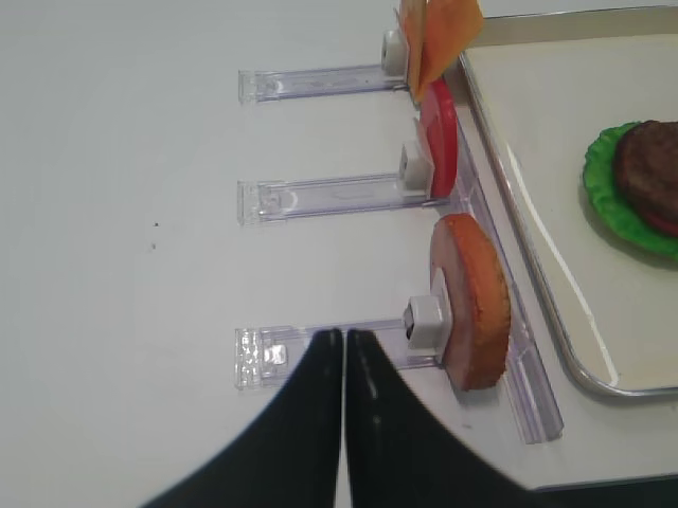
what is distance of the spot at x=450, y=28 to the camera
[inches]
15.0in
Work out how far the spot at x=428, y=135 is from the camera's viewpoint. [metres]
0.368m
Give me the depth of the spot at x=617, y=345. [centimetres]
31.3cm
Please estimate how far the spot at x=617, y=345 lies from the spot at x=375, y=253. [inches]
6.3in
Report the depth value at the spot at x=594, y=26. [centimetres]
47.3cm
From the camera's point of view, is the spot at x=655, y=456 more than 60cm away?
no
